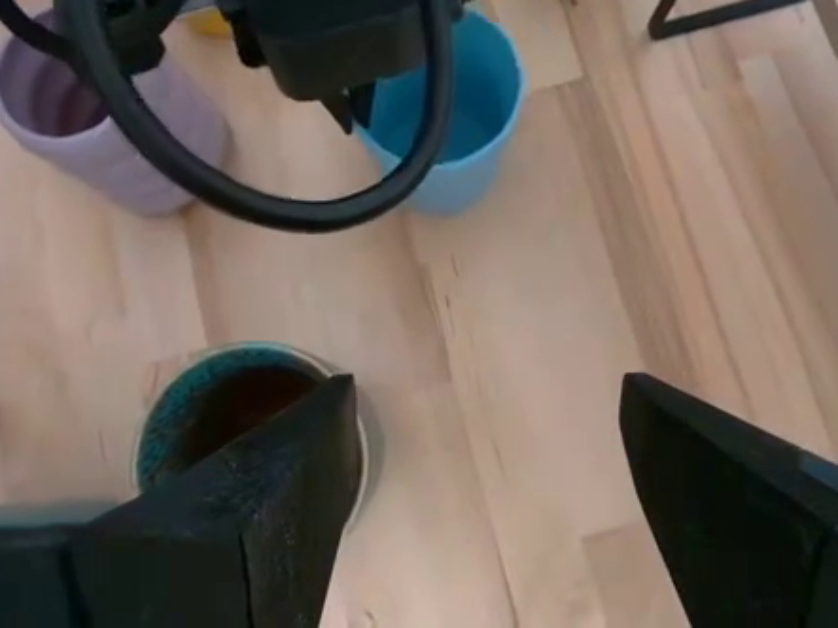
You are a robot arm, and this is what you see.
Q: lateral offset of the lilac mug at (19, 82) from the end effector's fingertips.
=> 22.7 centimetres left
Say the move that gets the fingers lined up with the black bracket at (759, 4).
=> 19.8 centimetres right and 9.1 centimetres up
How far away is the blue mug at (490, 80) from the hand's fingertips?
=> 26.6 centimetres
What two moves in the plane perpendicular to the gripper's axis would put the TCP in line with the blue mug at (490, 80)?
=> 1.7 centimetres right and 4.6 centimetres up
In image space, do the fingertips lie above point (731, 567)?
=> yes
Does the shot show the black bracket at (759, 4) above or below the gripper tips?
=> above
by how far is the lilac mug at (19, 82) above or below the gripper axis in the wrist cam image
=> 4.7 centimetres up
